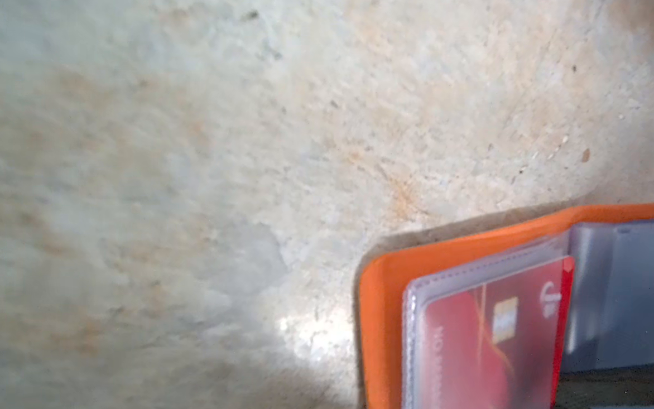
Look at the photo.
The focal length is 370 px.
1. How far does the camera sit from pixel (203, 130), in metres? Answer in a sentence.
The distance between the lens and pixel (203, 130) is 0.067 m.
2. Distance between pixel (258, 202) and pixel (453, 324) please
Use metres. Answer in a sentence.
The distance separating pixel (258, 202) and pixel (453, 324) is roughly 0.051 m.
3. Q: distance between pixel (370, 282) and pixel (268, 40), in metres? Answer in a sentence.
From pixel (370, 282) to pixel (268, 40) it is 0.048 m.
4. Is pixel (370, 282) more than 0.03 m from where the picture was taken? Write 1 for yes and 0 for no.
1
5. Camera distance of pixel (453, 324), in metres? Answer in a sentence.
In this image, the depth of pixel (453, 324) is roughly 0.082 m.
